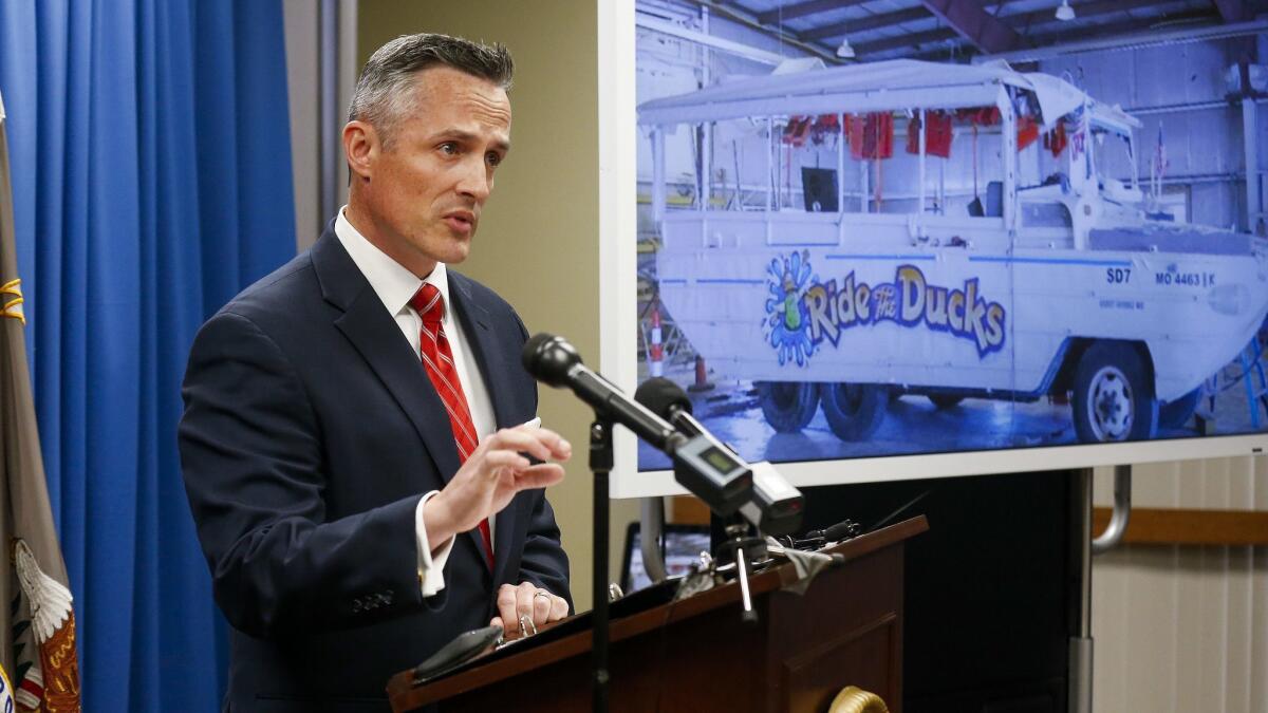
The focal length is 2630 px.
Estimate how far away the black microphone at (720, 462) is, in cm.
231.5
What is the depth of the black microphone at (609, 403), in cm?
232.7
